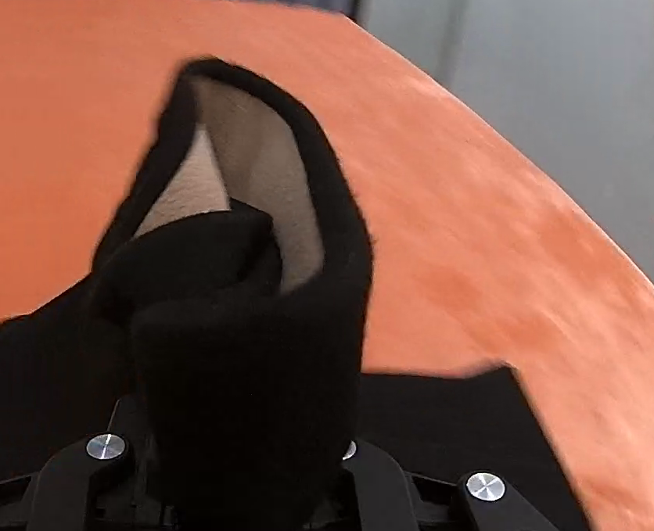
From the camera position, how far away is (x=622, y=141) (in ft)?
4.276

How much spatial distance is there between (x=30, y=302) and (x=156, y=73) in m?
0.513

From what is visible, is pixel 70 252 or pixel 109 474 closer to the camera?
pixel 109 474

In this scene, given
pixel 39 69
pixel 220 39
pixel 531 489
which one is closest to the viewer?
pixel 531 489

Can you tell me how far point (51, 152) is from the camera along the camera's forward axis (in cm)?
45.4

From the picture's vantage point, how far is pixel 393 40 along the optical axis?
91.99 inches

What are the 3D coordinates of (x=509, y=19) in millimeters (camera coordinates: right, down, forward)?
(789, -956, 1679)

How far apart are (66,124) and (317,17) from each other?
100.7 centimetres

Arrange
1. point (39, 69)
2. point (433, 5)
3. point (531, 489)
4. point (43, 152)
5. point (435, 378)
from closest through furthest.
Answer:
point (531, 489) < point (435, 378) < point (43, 152) < point (39, 69) < point (433, 5)

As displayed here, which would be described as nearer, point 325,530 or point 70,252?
point 325,530

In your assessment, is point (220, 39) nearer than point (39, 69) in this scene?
No

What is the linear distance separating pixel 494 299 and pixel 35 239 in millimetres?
430

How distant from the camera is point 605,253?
613 mm

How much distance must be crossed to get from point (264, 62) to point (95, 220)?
0.564 metres

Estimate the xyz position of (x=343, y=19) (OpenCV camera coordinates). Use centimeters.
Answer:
(7.9, -75.0, 135.9)

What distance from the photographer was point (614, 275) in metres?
0.574

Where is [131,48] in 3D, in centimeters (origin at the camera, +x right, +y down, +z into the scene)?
(-34.3, -39.6, 75.8)

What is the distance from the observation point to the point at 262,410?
2.47 inches

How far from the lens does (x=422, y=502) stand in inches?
3.04

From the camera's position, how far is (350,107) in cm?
75.4

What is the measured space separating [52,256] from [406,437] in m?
0.303

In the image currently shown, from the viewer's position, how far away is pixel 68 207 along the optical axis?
0.395 m

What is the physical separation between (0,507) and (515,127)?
6.426 ft
